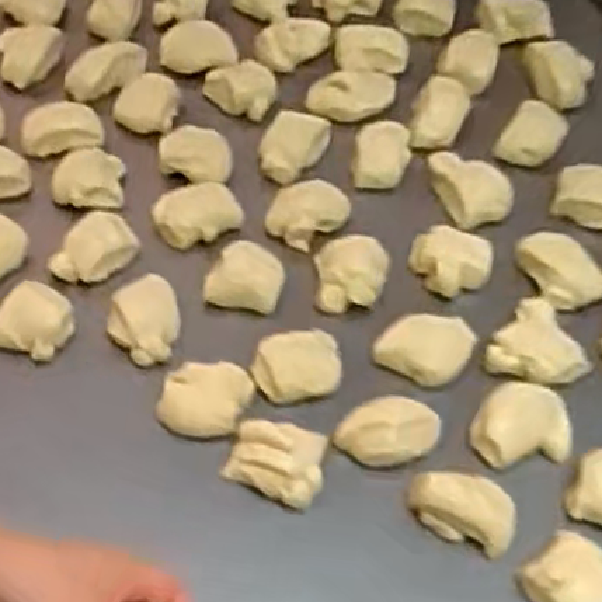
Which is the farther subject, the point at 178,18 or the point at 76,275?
the point at 178,18

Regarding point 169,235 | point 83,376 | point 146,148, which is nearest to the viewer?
point 83,376

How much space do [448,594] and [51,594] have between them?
29.8 centimetres

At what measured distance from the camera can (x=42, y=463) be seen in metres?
0.736

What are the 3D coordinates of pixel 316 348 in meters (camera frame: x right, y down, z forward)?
(0.011, 0.037, 0.761)

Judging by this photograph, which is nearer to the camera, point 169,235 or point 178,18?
point 169,235

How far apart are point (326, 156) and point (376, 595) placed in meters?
0.443

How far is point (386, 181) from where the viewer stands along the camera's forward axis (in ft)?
3.028

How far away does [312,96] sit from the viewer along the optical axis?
0.966 metres

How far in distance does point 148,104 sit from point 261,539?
46.1 cm

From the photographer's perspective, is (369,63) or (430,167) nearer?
(430,167)

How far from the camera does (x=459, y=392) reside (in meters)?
0.773

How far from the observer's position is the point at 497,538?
0.683 metres

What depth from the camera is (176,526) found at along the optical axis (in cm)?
70.0

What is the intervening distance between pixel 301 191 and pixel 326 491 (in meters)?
0.285

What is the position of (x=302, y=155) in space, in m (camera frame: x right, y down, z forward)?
(-0.002, -0.135, 0.961)

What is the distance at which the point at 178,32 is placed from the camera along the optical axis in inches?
40.45

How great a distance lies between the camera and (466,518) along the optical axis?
68.3 cm

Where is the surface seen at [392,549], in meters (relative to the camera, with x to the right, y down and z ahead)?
(0.064, 0.176, 0.696)

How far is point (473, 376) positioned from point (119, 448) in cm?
27.9

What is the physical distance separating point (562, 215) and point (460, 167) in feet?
0.315

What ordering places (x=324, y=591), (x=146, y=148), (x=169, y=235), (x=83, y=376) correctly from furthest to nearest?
1. (x=146, y=148)
2. (x=169, y=235)
3. (x=83, y=376)
4. (x=324, y=591)

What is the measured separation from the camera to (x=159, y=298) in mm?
782
